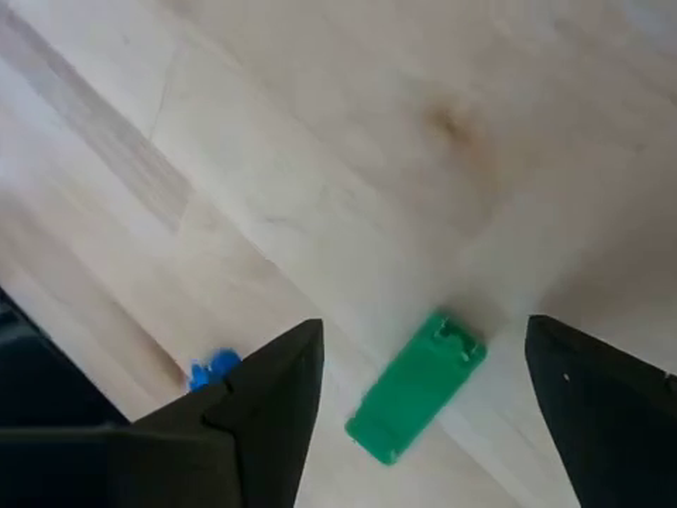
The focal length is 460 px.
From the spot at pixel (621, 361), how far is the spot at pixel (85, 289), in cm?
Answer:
24.8
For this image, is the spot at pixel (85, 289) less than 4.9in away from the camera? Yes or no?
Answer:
no
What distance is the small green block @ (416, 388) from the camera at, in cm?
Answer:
11.5
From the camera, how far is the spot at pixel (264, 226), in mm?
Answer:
151
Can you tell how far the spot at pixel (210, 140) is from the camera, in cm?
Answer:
14.8
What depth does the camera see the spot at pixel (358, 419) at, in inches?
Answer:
4.7
